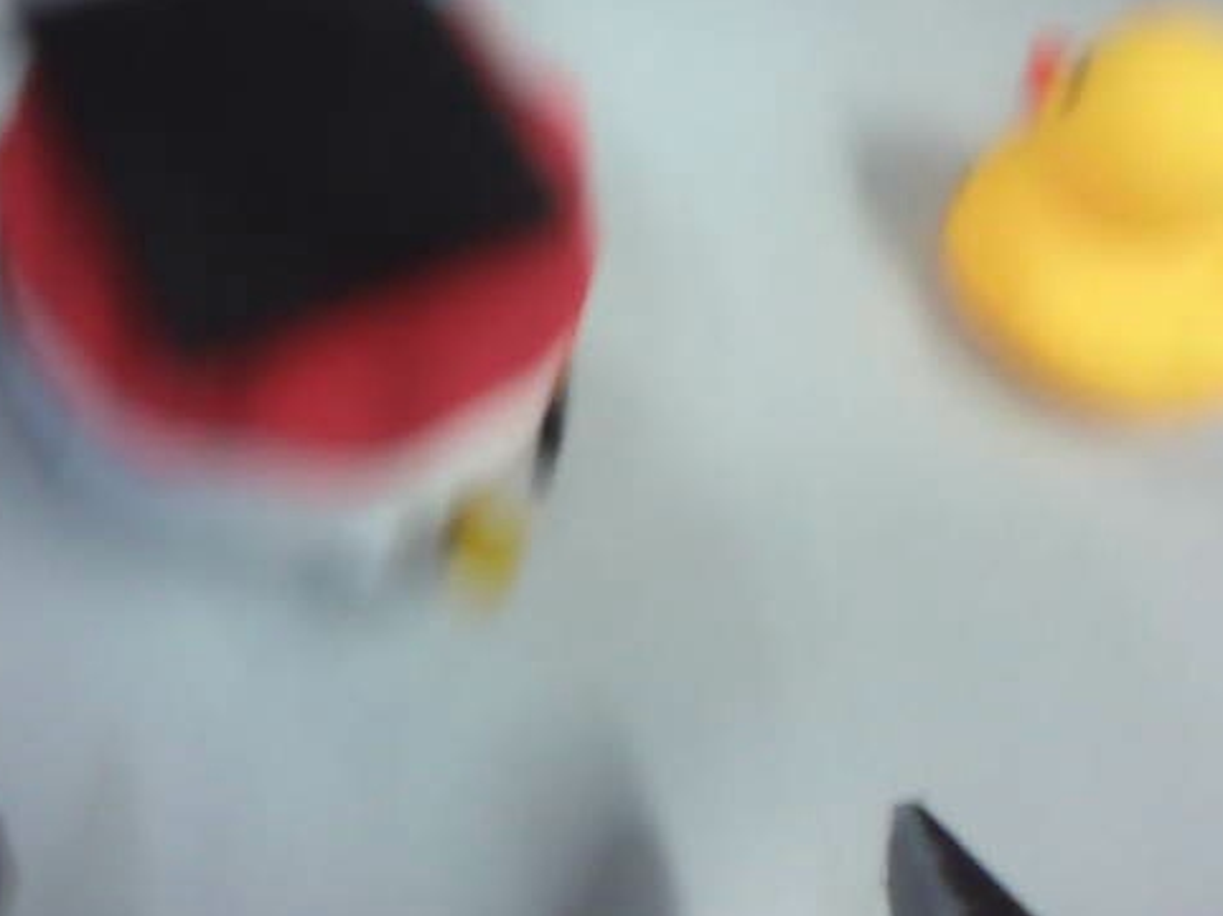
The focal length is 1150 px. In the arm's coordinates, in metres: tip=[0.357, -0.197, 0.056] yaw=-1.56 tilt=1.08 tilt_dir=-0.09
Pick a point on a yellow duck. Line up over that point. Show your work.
Yellow duck: at (1117, 265)
Going straight down, the gripper lands at: (407, 873)
Offset right in the picture: about 0.083 m
Offset up in the picture: about 0.073 m
Picture right, in the arm's axes = (cos(yaw), sin(yaw)) = (cos(-1.56), sin(-1.56)) = (0.011, -1.000)
Picture up, in the arm's axes = (-sin(yaw), cos(yaw)) = (1.000, 0.011)
Move = offset right * picture right + offset up * picture up = 0.083 * (0.011, -1.000) + 0.073 * (1.000, 0.011) = (0.074, -0.082) m
New position = tip + move = (0.357, -0.197) + (0.074, -0.082) = (0.431, -0.279) m
Length of the move = sqrt(0.074^2 + (-0.082)^2) = 0.110 m
Lined up before moving (within 0.02 m)? 0.110 >= 0.02, so no
